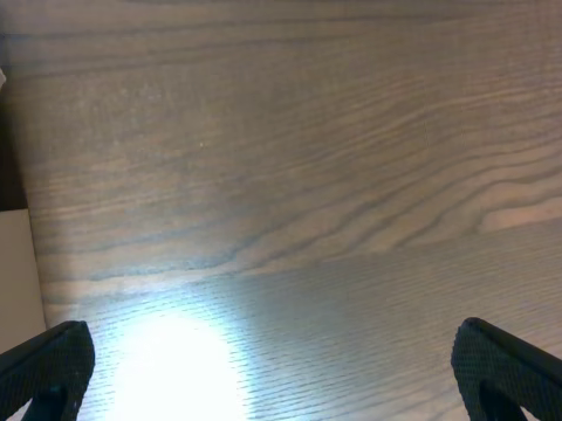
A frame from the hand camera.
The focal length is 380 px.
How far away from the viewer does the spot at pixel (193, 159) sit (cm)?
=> 32.5
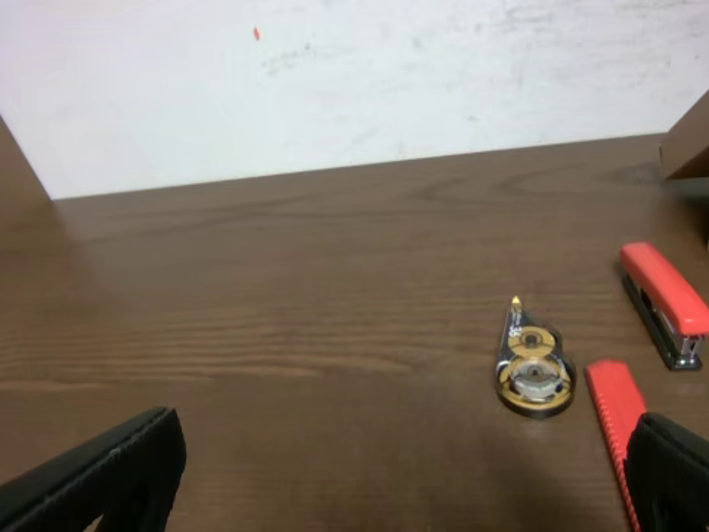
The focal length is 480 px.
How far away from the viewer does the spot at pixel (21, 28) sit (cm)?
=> 58.2
